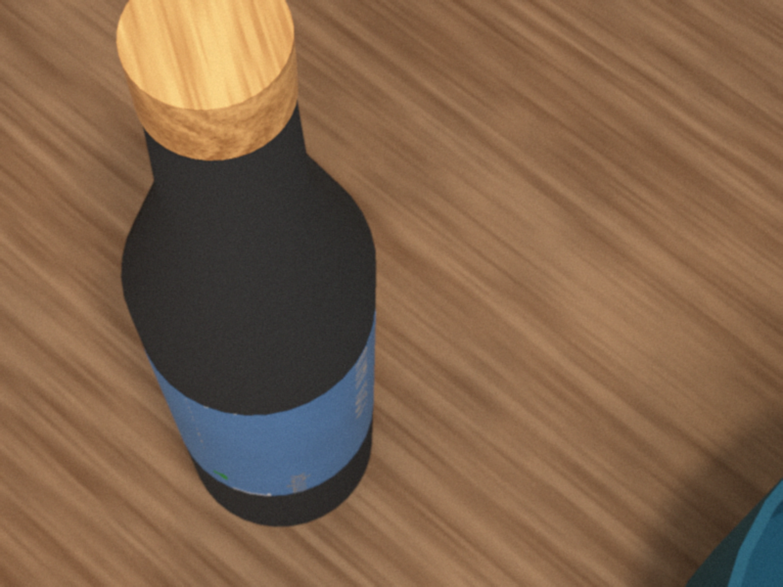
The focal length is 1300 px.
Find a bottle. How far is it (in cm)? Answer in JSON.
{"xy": [247, 263], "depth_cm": 26.7}
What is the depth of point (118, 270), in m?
0.46
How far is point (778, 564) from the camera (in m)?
0.41
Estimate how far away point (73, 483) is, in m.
0.42
